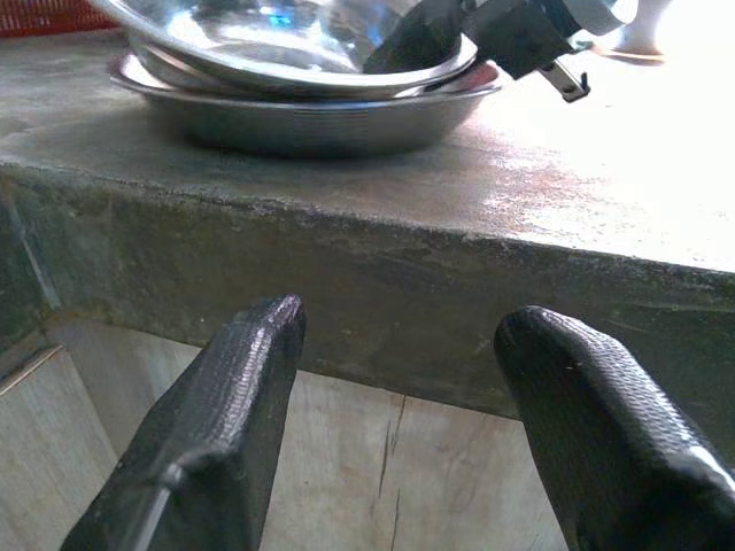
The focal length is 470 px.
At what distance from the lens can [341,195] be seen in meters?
0.163

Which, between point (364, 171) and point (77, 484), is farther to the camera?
point (77, 484)

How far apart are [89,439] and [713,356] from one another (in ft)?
0.955

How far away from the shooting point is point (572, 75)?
8.44 inches

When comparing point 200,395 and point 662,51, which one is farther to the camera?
point 662,51

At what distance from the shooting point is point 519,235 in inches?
5.55

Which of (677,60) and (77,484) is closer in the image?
(77,484)

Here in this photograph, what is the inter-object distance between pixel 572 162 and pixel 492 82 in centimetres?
5.0

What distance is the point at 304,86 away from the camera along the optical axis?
0.156 metres

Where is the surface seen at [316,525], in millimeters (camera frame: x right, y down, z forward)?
(-38, 164, 308)

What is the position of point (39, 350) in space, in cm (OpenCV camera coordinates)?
(-15.6, 3.5, 21.8)

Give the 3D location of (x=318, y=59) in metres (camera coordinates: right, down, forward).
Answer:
(-0.029, -0.116, 0.250)

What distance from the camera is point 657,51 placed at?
0.482 metres

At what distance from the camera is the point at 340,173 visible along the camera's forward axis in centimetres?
17.9

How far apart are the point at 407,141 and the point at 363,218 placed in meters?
0.063

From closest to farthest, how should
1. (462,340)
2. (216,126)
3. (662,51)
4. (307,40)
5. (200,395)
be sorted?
1. (200,395)
2. (462,340)
3. (216,126)
4. (307,40)
5. (662,51)

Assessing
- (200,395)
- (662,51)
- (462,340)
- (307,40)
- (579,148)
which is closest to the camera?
(200,395)

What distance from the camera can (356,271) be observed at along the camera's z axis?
0.522ft

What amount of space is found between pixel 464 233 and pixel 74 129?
195 mm

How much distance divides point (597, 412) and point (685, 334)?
94 millimetres

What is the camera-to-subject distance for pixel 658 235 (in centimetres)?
14.5

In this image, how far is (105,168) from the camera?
0.178 meters

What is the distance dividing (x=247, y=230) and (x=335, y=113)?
0.052m
